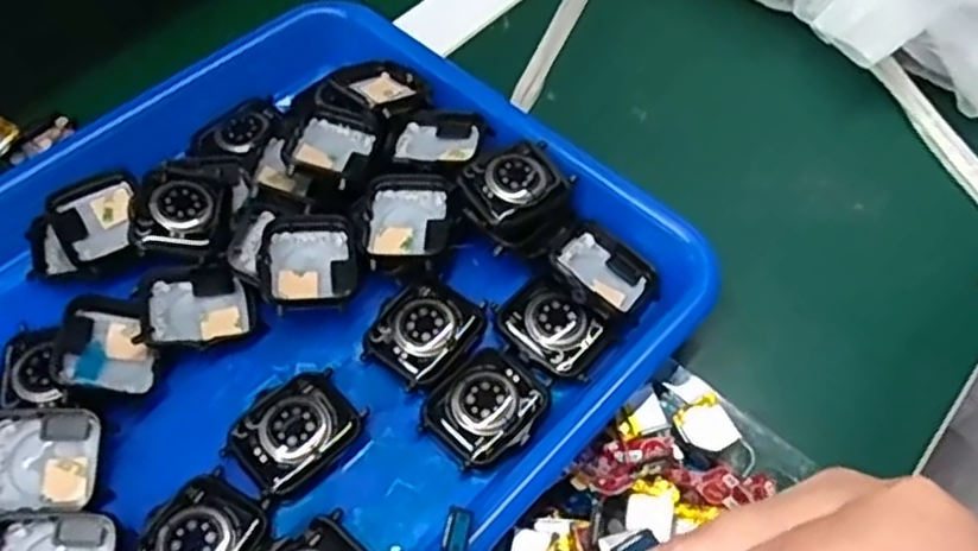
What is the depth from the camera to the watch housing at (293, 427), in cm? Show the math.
Edge pixels: (244, 470), (343, 394)
Physical span parallel to the image plane ≈ 4.5 cm
Span in the image = √((343 − 244)² + (470 − 394)²) = 125 px
Focal length ≈ 820 px
Depth = focal length × physical span / span in the image = 820 × 4.5 / 125 = 29.5 cm
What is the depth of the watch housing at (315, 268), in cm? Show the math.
Edge pixels: (257, 265), (360, 265)
Physical span parallel to the image plane ≈ 4.1 cm
Span in the image = 360 − 257 = 103 px
Depth = focal length × physical span / span in the image = 820 × 4.1 / 103 = 32.6 cm
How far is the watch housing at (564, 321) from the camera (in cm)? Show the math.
Edge pixels: (510, 298), (595, 360)
Physical span parallel to the image plane ≈ 4.1 cm
Span in the image = √((595 − 510)² + (360 − 298)²) = 105 px
Depth = focal length × physical span / span in the image = 820 × 4.1 / 105 = 32.0 cm
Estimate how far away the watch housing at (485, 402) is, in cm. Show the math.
Edge pixels: (448, 448), (527, 369)
Physical span parallel to the image plane ≈ 4.2 cm
Span in the image = √((527 − 448)² + (448 − 369)²) = 112 px
Depth = focal length × physical span / span in the image = 820 × 4.2 / 112 = 30.8 cm
